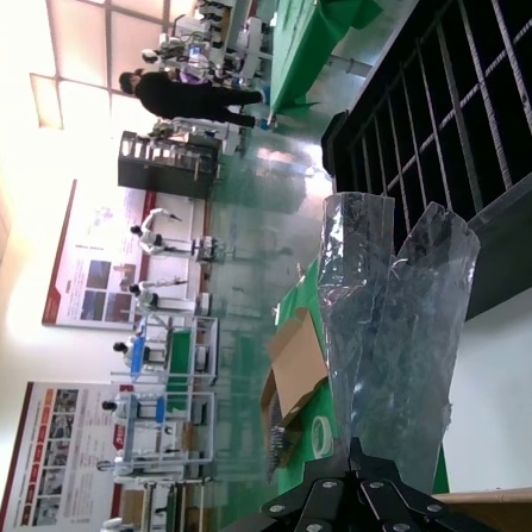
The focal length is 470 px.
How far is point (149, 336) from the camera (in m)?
6.799
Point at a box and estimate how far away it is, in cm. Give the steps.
Location: (299, 368)
Edge pixels: (287, 429), (305, 309)
Apparent span = sqrt((305 - 287)^2 + (429 - 309)^2) = 121 px
Actual span ≈ 31.7 cm
Distance = focal length * actual span / apparent span = 470 * 31.7 / 121 = 123.1 cm
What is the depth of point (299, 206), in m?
3.944
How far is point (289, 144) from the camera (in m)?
4.437
